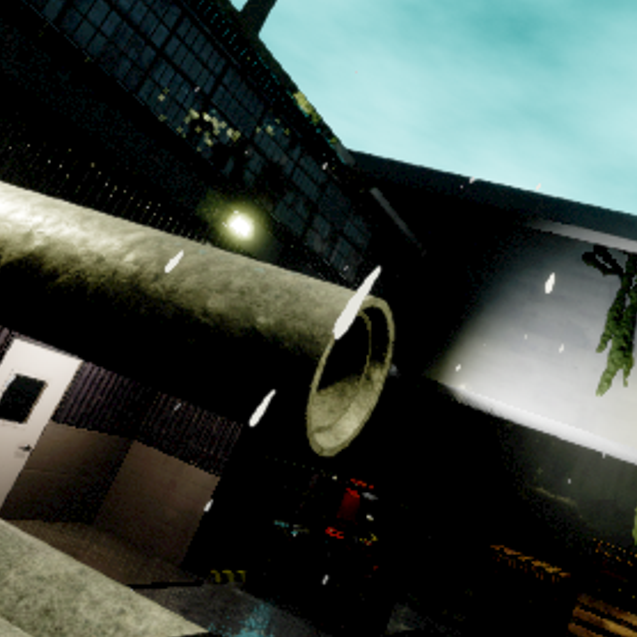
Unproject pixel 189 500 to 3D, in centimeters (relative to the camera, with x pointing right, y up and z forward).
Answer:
(-206, -298, 1451)

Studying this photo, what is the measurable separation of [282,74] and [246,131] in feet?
3.61

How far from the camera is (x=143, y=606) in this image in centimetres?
449

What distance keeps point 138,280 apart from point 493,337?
16.1m

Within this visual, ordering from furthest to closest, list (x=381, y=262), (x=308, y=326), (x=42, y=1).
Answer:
(x=381, y=262)
(x=42, y=1)
(x=308, y=326)

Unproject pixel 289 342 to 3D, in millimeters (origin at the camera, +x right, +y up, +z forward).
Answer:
(-137, -107, 4787)

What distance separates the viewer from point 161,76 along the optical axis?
1016cm

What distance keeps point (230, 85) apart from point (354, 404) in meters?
7.33

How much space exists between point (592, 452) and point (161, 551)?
1326cm

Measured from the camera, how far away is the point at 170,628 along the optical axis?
4.32 m

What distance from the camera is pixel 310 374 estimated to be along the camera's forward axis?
4684 mm

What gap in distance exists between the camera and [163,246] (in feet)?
18.4

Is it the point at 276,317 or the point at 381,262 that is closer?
the point at 276,317

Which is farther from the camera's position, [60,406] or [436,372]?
[436,372]

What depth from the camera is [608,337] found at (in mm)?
18860

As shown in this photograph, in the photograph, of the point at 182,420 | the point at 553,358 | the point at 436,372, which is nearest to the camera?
the point at 182,420

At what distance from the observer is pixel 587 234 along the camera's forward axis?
19302 mm

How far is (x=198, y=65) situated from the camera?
10618mm

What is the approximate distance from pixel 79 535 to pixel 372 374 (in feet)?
32.6

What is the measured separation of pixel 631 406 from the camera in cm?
1828

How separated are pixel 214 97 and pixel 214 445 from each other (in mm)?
6495

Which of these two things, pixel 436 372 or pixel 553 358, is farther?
pixel 436 372

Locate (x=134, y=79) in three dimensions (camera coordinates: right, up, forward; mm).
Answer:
(-2345, 3176, 9814)
